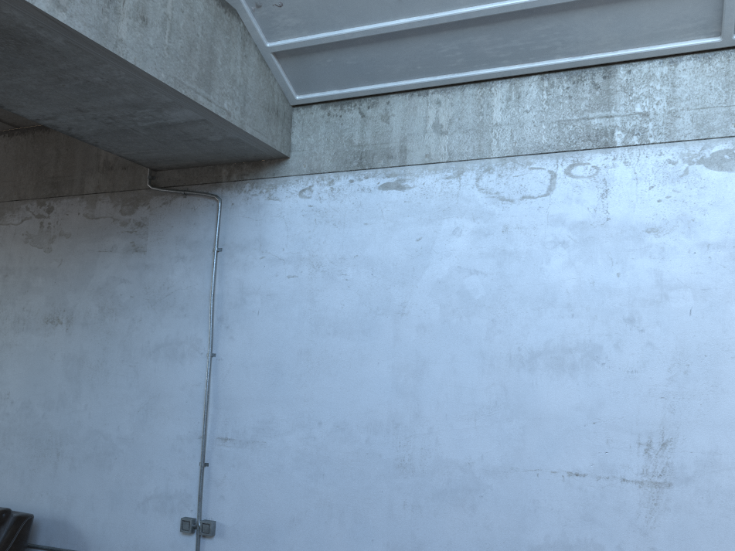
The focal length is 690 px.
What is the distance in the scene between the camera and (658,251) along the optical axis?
138 inches

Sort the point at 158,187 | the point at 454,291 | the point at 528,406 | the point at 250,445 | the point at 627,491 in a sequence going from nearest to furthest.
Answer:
the point at 627,491, the point at 528,406, the point at 454,291, the point at 250,445, the point at 158,187

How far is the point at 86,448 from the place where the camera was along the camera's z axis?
480cm

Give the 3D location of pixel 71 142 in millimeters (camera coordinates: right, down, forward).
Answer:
(-2264, -1016, 5269)

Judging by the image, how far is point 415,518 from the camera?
12.5ft

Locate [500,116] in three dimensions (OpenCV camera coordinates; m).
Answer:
(0.77, -0.92, 3.95)

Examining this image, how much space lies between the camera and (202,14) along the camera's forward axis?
364 centimetres

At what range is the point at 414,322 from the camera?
3.98 m

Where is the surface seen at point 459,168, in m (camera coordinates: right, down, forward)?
(0.54, -0.63, 4.00)

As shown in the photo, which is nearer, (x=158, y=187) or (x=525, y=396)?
(x=525, y=396)

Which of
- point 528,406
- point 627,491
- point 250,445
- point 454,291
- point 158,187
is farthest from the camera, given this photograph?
point 158,187

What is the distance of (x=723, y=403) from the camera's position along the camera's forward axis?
10.8 ft

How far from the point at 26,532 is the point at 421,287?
3.18 meters

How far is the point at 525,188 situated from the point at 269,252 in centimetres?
167

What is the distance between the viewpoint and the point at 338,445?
13.3ft

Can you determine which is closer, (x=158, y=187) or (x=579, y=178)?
(x=579, y=178)

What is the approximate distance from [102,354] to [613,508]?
3481 millimetres

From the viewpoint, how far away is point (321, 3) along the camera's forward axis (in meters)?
3.81

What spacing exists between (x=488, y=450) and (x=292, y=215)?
6.19 ft

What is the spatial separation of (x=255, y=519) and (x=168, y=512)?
66 centimetres

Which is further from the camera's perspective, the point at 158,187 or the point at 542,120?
the point at 158,187

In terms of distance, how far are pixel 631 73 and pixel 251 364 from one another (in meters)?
2.81

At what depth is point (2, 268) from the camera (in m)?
5.37
